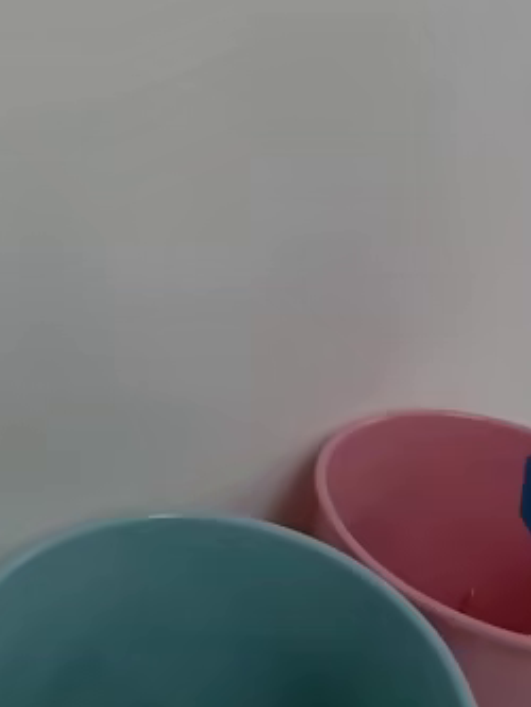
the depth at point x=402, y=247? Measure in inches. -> 15.4 inches.
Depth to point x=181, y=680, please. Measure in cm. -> 35.5 centimetres.
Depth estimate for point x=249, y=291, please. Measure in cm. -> 33.4 centimetres.
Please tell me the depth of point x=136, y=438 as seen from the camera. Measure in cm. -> 32.4 centimetres.
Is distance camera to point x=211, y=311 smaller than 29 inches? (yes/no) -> Yes.
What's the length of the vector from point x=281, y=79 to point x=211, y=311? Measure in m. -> 0.092 metres.
